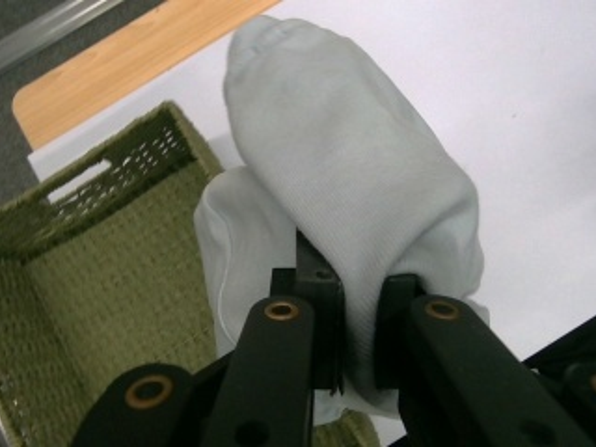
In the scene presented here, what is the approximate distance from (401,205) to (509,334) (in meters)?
0.42

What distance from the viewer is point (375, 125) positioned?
104 millimetres

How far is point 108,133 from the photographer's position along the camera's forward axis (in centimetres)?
48.1

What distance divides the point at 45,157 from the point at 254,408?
53.5 cm

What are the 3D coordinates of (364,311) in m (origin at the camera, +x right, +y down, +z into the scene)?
(0.014, 0.019, 0.085)

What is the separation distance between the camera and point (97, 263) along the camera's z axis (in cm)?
45.6

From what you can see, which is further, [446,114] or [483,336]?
[446,114]

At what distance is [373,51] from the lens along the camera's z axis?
0.48m

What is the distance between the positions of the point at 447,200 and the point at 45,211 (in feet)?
1.41

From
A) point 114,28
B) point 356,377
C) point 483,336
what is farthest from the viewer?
point 114,28

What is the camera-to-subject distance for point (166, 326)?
17.49 inches

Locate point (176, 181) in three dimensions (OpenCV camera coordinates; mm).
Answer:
(-140, -48, 463)

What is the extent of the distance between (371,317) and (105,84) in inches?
20.74

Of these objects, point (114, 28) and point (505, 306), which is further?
point (114, 28)

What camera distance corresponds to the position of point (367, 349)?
85 mm

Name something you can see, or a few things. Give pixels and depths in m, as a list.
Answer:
- basket (88,280): 0.455 m
- cloth (347,168): 0.096 m

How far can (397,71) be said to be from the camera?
0.47m

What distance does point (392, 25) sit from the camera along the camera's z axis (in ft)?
1.58
